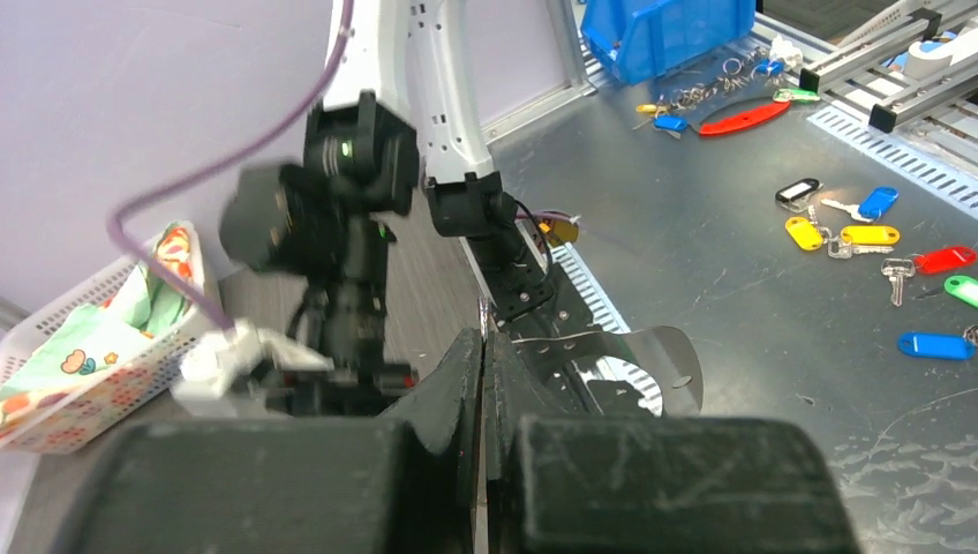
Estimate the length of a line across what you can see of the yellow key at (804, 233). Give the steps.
Actual size: about 4.4 cm
Endpoints: (792, 217), (816, 249)
Size in the image = sqrt((816 - 792)^2 + (249 - 217)^2) = 40 px
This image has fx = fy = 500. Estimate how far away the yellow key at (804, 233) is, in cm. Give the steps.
Distance from the camera = focal length * actual size / size in the image = 500 * 4.4 / 40 = 55.0 cm
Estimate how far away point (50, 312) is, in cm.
79.1
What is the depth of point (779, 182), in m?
0.581
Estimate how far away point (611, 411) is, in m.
0.480
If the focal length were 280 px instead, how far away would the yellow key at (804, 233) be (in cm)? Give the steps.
Distance from the camera = focal length * actual size / size in the image = 280 * 4.4 / 40 = 30.8 cm
